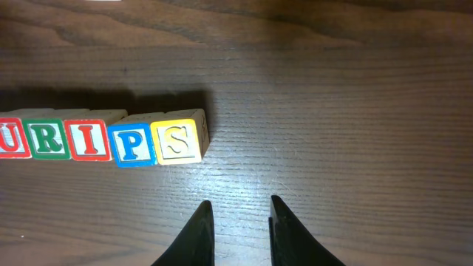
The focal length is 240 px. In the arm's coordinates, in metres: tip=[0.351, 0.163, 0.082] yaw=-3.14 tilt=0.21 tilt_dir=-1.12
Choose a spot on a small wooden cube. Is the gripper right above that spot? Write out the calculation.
Small wooden cube: pixel (179, 131)
Where the gripper would land: (245, 148)
Error right in the picture ≈ -0.041 m
Error up in the picture ≈ 0.020 m
Picture right, in the arm's axes = (cos(yaw), sin(yaw)) = (cos(-3.14), sin(-3.14)) = (-1.000, -0.002)
Picture up, in the arm's axes = (-sin(yaw), cos(yaw)) = (0.002, -1.000)
Move = error right × picture right + error up × picture up = -0.041 × (-1.000, -0.002) + 0.020 × (0.002, -1.000) = (0.041, -0.020) m
New position = tip + move = (0.351, 0.163) + (0.041, -0.020) = (0.392, 0.143) m
Length of the move = √(0.041² + (-0.020)²) = 0.046 m
Lined up (within 0.02 m)? 0.046 ≥ 0.02, so no
